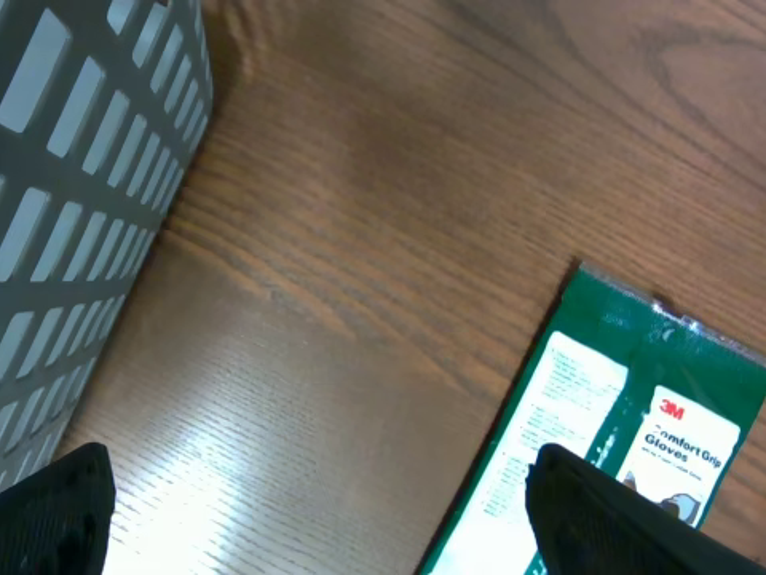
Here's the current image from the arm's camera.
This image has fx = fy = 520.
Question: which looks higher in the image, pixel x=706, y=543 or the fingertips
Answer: The fingertips

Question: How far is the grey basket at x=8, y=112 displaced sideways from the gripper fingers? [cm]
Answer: 6.6 to the left

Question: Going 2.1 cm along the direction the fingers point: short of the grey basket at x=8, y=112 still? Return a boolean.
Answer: True

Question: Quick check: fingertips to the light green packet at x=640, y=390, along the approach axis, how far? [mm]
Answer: 184

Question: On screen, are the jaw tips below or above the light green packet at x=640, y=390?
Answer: Below

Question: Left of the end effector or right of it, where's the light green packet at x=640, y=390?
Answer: right

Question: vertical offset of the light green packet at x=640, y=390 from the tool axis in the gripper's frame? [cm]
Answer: 12.2 down

